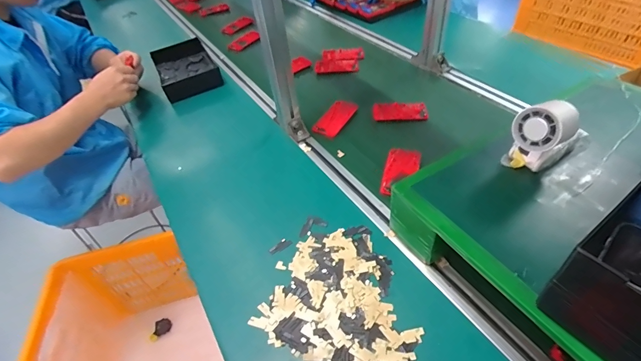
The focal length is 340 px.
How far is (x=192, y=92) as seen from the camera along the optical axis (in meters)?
0.947

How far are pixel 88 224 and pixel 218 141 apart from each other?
1.533 feet

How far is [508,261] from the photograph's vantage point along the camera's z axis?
404 millimetres

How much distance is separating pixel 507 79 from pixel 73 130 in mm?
1395

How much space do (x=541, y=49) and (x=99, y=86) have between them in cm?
163.9

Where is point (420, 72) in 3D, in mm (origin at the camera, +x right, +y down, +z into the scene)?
(276, -299, 948)

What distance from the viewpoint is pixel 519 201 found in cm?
47.4

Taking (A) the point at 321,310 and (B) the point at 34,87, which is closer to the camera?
(A) the point at 321,310

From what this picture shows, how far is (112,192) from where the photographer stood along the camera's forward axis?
1015 millimetres

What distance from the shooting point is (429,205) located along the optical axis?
0.462m

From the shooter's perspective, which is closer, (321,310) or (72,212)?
(321,310)

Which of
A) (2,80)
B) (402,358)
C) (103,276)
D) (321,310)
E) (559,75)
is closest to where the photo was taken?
(402,358)

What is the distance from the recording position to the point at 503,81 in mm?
1279

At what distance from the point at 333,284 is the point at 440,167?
23.7 centimetres

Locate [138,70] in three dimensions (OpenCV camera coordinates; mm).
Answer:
(-500, -303, 946)

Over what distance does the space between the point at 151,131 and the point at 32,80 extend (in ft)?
0.933

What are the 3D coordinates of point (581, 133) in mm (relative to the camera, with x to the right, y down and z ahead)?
(389, -70, 512)

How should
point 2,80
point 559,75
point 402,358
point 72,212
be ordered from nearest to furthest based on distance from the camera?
point 402,358
point 2,80
point 72,212
point 559,75

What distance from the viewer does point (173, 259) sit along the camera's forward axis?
3.677 ft

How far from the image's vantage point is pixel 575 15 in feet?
4.995

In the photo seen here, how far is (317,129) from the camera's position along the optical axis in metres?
0.781

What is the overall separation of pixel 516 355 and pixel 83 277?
1161 millimetres

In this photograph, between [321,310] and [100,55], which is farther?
[100,55]
